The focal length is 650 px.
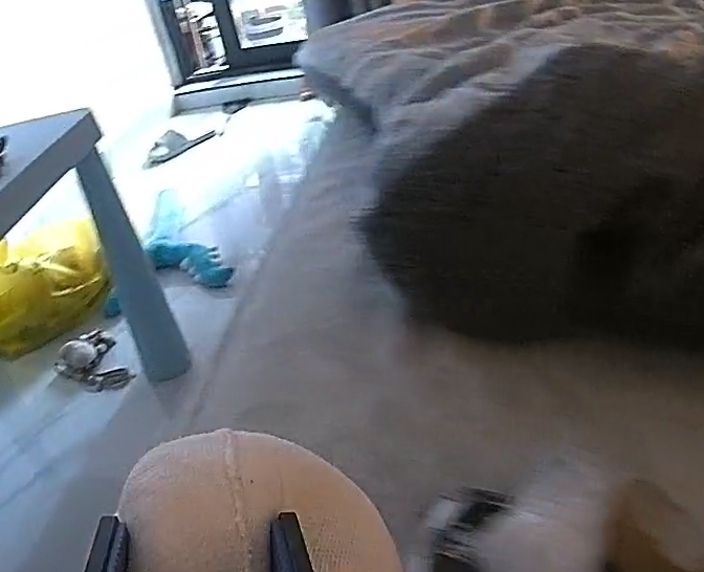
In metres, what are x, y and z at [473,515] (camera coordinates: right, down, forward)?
(0.047, 0.081, 0.222)

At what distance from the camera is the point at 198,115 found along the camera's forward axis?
216.4 centimetres

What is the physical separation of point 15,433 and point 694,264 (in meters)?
1.025

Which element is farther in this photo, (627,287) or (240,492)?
(627,287)

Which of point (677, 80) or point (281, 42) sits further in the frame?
point (281, 42)

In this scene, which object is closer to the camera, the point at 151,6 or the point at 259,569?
the point at 259,569

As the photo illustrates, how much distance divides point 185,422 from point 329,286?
0.397 feet

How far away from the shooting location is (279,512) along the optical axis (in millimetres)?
114

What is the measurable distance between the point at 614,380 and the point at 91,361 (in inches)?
37.83

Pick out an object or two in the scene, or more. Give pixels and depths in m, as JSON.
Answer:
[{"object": "dark grey blanket", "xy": [672, 204], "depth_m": 0.276}, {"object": "yellow plastic bag", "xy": [38, 283], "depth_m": 1.113}]

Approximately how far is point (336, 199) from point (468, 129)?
22.6 centimetres

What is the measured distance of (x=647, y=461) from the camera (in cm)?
26.4

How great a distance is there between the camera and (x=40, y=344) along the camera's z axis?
1.145 metres

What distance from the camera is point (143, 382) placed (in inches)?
40.28

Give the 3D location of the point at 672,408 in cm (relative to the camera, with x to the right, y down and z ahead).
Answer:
(16.2, 5.3, 29.0)

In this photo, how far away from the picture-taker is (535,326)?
319mm

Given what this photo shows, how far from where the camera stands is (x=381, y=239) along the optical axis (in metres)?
0.316

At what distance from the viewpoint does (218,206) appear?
5.011ft
